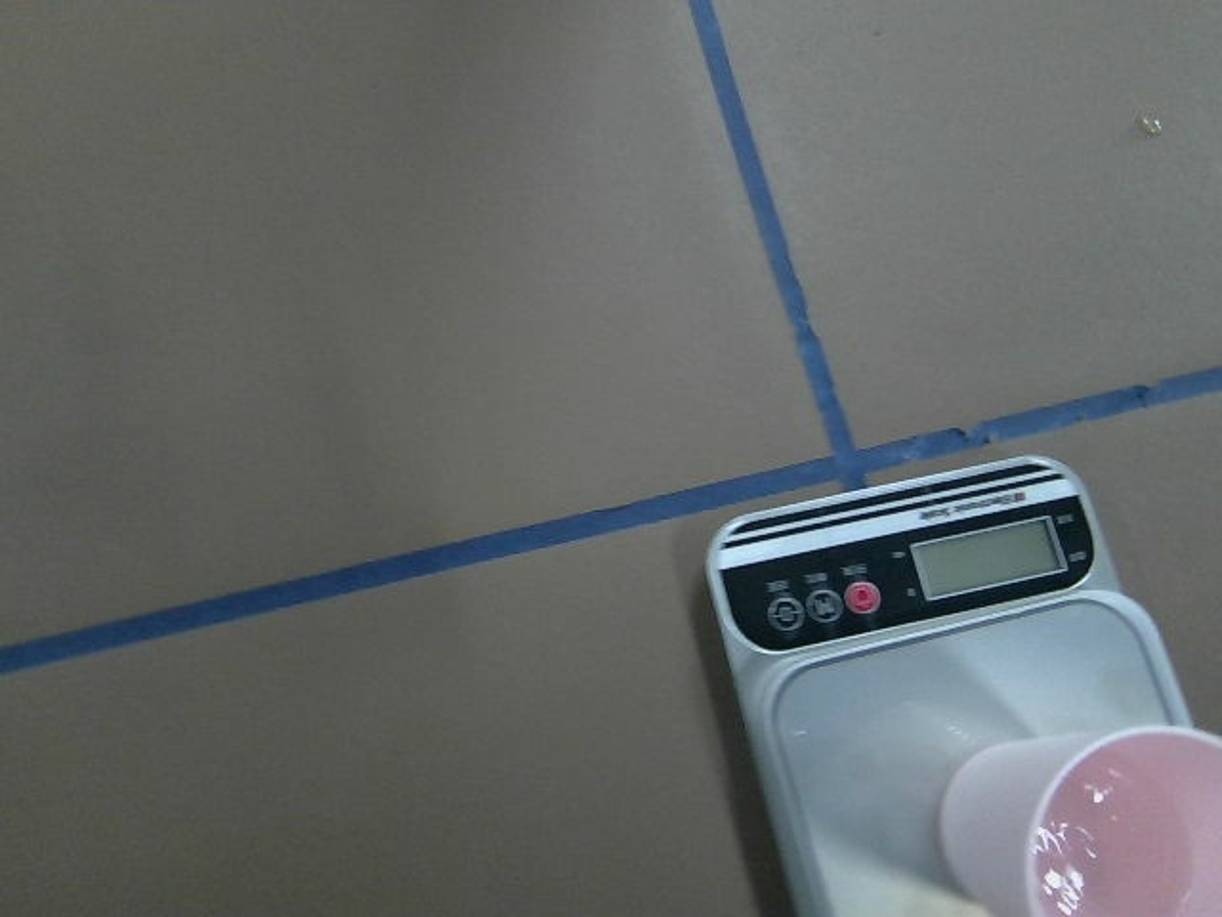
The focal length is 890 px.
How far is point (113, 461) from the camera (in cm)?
35.4
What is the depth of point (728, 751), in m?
0.33
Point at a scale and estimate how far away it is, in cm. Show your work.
Pixel: (923, 621)
Edges: (753, 746), (1157, 637)
Span in pixels = √((1157 − 753)² + (746 − 637)²) = 418 px
Real span ≈ 14.8 cm
Distance from the camera = focal length × real span ÷ span in pixels = 890 × 14.8 ÷ 418 = 31.5 cm
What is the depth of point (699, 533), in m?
0.35
